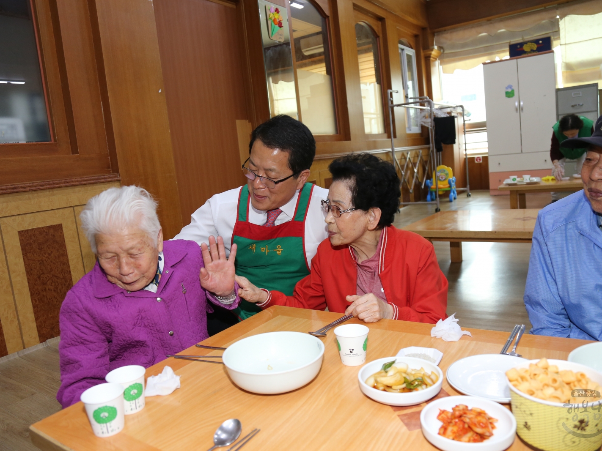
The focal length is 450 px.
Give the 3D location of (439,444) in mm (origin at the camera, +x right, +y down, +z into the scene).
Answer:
(224, 354, 728)

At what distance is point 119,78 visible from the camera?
133 inches

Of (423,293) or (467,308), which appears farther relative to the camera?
(467,308)

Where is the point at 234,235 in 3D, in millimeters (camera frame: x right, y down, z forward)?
(-312, 47, 2071)

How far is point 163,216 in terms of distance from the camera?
3.76 metres

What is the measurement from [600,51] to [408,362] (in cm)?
944

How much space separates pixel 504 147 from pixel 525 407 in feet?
29.3

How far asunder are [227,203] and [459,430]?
1554mm

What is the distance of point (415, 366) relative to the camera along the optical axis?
987mm

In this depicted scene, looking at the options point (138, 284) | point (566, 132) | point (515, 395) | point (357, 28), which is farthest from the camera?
point (357, 28)

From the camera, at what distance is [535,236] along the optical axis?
1.53 meters

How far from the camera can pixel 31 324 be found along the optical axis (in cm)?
298

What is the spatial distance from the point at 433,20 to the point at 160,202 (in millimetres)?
8127

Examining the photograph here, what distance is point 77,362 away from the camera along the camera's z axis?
48.7 inches

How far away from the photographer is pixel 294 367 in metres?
1.04

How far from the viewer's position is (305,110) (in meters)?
6.07

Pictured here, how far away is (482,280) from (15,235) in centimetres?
369

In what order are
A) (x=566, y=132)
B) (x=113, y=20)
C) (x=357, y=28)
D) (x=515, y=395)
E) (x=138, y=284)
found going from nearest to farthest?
(x=515, y=395) → (x=138, y=284) → (x=113, y=20) → (x=566, y=132) → (x=357, y=28)

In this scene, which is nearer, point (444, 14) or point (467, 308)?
point (467, 308)

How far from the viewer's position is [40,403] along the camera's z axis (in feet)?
7.61

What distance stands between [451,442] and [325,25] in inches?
262

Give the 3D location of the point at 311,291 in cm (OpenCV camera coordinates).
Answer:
(4, 27, 182)
